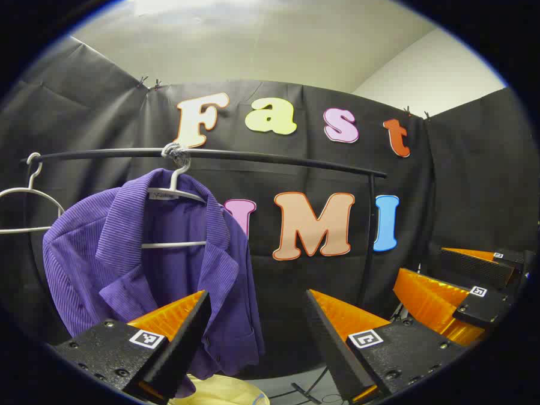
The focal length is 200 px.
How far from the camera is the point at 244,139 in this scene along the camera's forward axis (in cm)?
76.2

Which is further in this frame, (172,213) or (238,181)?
(238,181)

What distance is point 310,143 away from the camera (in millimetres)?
764

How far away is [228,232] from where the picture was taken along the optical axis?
330 mm

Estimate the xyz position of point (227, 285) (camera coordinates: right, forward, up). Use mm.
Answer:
(-71, 300, -163)

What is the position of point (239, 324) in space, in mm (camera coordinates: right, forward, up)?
(-71, 397, -357)

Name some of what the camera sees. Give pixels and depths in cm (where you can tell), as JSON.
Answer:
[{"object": "black clothes rail", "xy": [265, 158], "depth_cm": 33.1}, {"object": "bare white hanger", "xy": [15, 204]}, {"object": "thin upright post", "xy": [371, 226]}]

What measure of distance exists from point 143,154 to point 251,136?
1.857 ft

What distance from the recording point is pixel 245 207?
71.9cm

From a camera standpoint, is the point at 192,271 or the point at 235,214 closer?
the point at 192,271

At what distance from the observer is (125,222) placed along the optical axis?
7.52 inches

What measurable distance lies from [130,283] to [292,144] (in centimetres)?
74.4

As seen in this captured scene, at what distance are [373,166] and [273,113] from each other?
52.8 centimetres

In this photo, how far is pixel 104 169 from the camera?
0.549 m

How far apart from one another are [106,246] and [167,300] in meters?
0.197

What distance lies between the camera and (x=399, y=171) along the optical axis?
758 millimetres

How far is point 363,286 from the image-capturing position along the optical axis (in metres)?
0.352

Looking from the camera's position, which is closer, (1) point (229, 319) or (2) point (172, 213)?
(2) point (172, 213)
